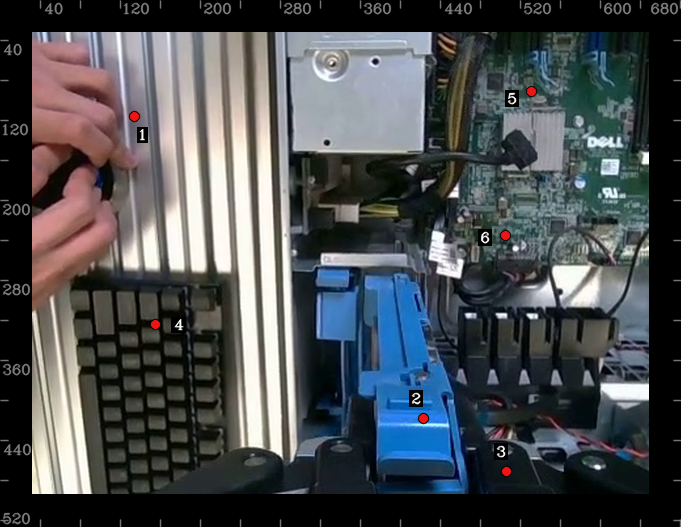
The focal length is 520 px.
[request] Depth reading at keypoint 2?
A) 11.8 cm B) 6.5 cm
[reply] A) 11.8 cm
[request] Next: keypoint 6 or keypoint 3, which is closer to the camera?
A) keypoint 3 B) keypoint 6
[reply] A) keypoint 3
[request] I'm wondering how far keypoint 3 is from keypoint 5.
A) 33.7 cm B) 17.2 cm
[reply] A) 33.7 cm
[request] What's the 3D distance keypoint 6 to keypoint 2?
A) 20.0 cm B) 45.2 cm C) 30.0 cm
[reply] C) 30.0 cm
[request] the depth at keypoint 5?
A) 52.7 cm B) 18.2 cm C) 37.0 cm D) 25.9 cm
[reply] C) 37.0 cm
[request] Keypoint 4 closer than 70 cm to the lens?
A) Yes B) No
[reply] A) Yes
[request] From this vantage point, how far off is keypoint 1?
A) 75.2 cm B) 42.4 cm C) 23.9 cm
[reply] B) 42.4 cm
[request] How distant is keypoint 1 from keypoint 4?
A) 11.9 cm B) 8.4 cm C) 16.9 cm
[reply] C) 16.9 cm
